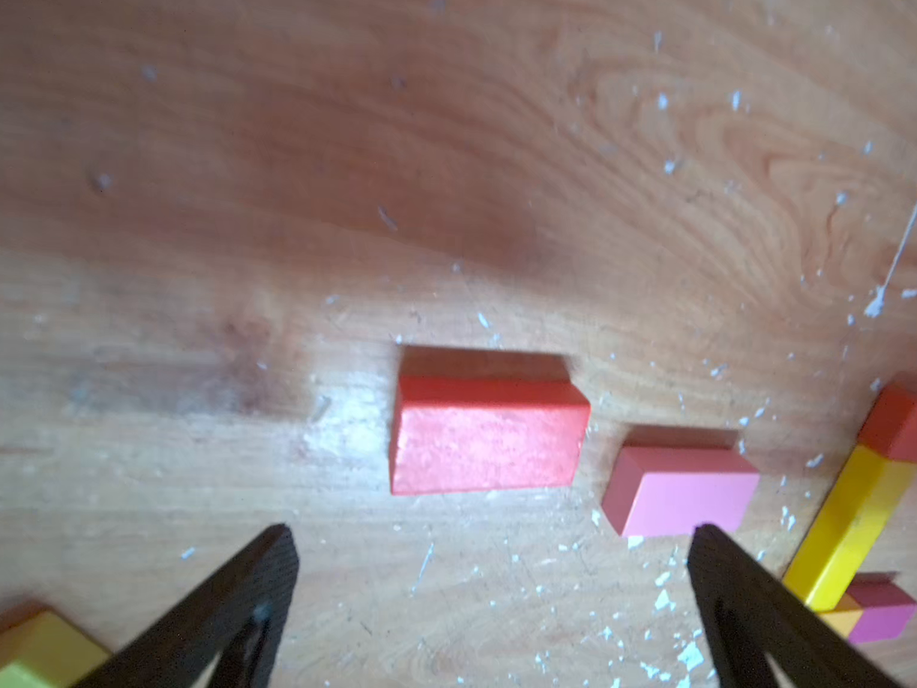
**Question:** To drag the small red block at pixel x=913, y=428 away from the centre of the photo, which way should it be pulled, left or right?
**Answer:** right

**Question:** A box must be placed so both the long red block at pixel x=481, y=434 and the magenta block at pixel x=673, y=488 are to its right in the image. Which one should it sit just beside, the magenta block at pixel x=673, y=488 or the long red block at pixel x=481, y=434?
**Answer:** the long red block

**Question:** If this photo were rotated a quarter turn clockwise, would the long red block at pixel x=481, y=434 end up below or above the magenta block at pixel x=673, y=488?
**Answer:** above

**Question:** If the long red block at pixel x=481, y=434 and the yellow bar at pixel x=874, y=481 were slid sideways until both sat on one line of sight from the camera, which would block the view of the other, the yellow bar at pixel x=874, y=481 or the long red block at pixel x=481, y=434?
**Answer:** the long red block

